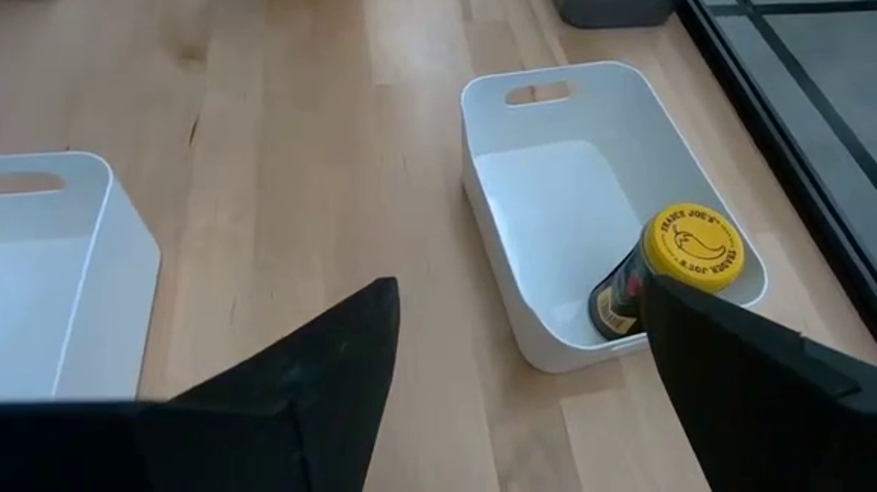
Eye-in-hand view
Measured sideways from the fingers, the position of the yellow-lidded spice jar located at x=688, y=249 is 9.7 centimetres to the right.
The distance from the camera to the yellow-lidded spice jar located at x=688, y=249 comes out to 24.3 centimetres.
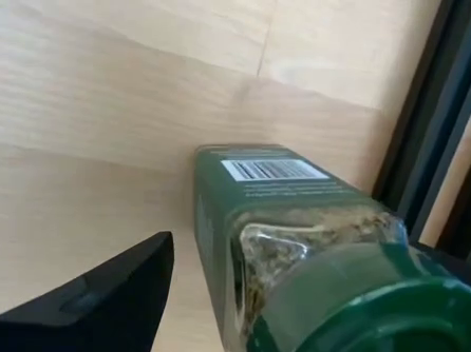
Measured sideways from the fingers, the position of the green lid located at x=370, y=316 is 0.9 centimetres to the right.
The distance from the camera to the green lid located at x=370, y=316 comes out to 5.3 centimetres.
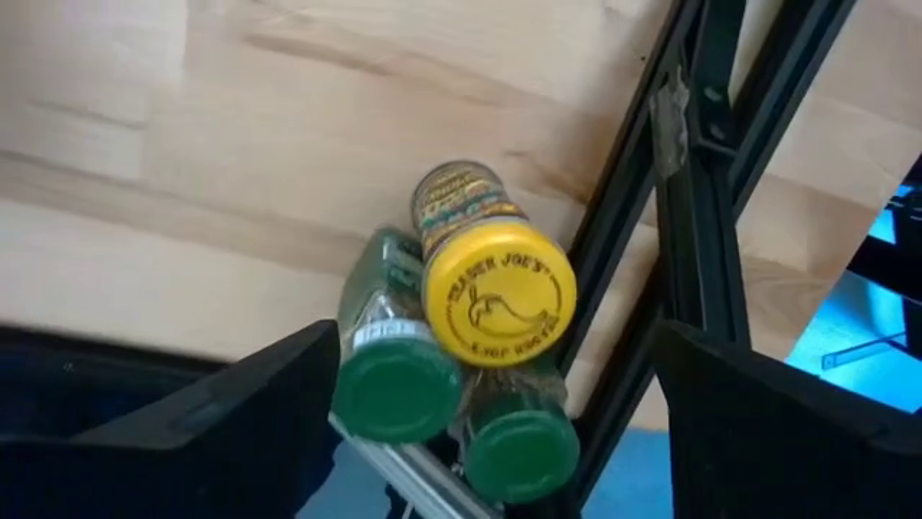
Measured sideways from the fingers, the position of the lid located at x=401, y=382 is 3.1 centimetres to the left.
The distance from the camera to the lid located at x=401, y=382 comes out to 15.9 centimetres.
